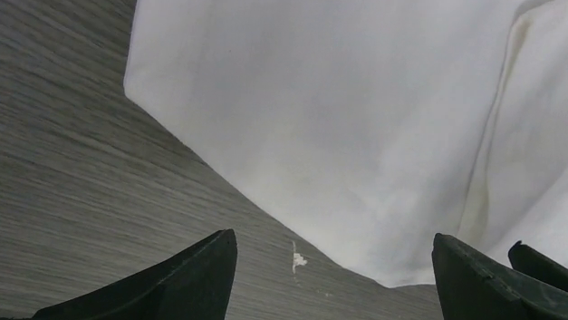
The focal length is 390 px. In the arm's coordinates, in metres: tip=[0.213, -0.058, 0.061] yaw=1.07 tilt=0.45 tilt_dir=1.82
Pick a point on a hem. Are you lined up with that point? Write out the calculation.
Hem: at (332, 247)
Spot straight below the gripper: (297, 177)
Error right in the picture ≈ 0.018 m
Error up in the picture ≈ -0.049 m
Picture right, in the arm's axes = (cos(yaw), sin(yaw)) = (cos(1.07), sin(1.07)) = (0.480, 0.877)
Picture up, in the arm's axes = (-sin(yaw), cos(yaw)) = (-0.877, 0.480)
Move = error right × picture right + error up × picture up = 0.018 × (0.480, 0.877) + (-0.049) × (-0.877, 0.480) = (0.052, -0.008) m
Target = tip + move = (0.213, -0.058) + (0.052, -0.008) = (0.265, -0.066) m
Length of the move = √(0.052² + (-0.008)²) = 0.053 m
Lined up (within 0.02 m)? 0.053 ≥ 0.02, so no
